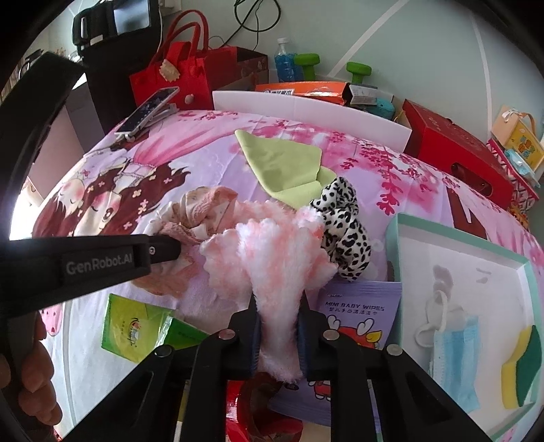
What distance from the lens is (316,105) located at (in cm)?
31.7

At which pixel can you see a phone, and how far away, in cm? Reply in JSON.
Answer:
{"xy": [149, 112], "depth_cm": 30.7}

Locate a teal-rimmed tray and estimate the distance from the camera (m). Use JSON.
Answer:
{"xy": [394, 245], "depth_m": 0.158}

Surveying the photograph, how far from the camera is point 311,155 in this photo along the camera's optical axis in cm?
25.9

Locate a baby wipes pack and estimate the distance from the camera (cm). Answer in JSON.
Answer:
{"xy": [357, 306], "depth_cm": 12.6}

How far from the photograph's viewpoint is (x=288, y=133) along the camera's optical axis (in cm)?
29.2

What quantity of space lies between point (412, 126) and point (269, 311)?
0.530 meters

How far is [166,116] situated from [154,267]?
16.25 inches

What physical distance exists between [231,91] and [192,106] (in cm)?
12.4

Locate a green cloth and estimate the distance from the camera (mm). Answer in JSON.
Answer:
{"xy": [285, 167], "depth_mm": 243}

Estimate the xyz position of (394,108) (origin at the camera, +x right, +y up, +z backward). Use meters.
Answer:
(0.324, 0.357, -0.417)

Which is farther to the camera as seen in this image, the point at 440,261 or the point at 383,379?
the point at 440,261

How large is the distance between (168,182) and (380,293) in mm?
250

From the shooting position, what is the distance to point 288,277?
101 mm

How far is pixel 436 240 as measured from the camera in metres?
0.176

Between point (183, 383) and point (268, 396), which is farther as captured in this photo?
point (268, 396)

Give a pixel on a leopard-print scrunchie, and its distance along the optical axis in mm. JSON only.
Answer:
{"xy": [343, 231], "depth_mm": 134}

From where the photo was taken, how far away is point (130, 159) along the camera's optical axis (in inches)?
10.31

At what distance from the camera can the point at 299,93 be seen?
0.333 metres

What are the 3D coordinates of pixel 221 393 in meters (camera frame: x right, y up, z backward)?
(-0.017, -0.047, -0.050)

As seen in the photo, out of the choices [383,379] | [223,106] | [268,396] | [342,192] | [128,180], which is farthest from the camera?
[223,106]

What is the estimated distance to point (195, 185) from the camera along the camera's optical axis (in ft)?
0.730

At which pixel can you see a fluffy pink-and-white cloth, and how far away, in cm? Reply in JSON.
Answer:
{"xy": [272, 252], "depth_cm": 10.3}
